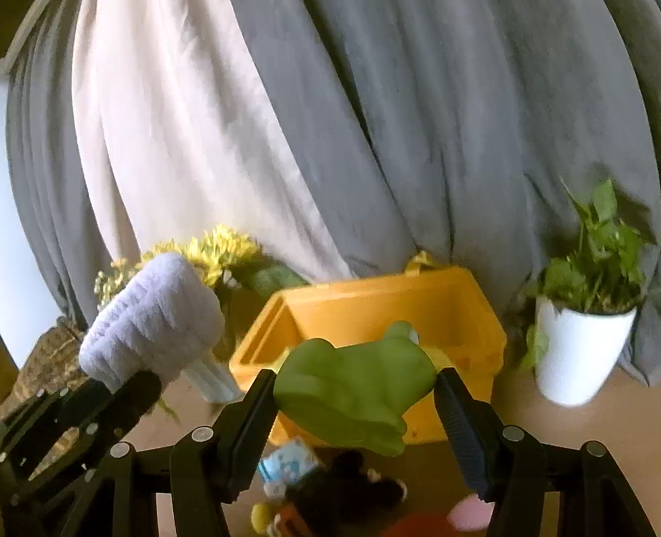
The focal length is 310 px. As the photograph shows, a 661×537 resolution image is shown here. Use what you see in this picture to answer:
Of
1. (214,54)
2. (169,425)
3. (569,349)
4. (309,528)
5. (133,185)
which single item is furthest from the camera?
(133,185)

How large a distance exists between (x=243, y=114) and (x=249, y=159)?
0.279ft

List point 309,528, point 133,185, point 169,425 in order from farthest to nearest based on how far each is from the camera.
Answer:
point 133,185, point 169,425, point 309,528

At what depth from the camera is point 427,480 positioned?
0.868 feet

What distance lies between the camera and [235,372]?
12.16 inches

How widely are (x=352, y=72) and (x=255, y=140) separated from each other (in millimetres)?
191

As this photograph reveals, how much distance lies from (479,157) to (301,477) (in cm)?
41.9

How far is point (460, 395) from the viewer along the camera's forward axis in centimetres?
8.7

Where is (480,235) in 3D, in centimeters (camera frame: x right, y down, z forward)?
(19.7, -4.6, 36.8)

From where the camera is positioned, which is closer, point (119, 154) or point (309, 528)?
point (309, 528)

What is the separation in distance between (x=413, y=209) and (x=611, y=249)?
0.891 ft

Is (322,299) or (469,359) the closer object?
(469,359)

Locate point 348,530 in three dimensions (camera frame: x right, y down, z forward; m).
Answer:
(0.012, 0.270, 0.229)

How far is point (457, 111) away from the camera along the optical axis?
0.328m

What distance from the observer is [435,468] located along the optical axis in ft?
0.910

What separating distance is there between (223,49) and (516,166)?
1.624ft

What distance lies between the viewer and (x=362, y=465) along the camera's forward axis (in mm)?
286

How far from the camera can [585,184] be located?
11.06 inches

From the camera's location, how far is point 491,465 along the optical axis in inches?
2.27

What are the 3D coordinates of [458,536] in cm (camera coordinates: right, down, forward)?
(10.2, 22.3, 16.3)

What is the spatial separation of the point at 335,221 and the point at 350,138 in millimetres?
178

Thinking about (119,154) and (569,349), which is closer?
(569,349)

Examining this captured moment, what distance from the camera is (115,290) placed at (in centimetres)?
36.0
